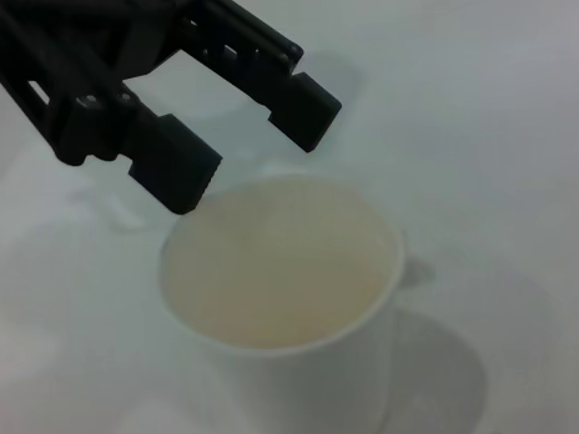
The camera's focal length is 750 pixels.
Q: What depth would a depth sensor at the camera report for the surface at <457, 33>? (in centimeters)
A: 44.4 cm
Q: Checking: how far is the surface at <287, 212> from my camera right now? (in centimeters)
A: 24.8 cm
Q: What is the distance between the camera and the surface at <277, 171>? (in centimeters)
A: 38.0 cm
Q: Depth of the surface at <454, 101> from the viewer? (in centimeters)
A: 39.8 cm
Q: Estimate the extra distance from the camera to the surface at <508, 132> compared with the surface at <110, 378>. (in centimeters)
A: 7.0 cm
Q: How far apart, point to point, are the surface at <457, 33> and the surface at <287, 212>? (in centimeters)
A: 24.3 cm
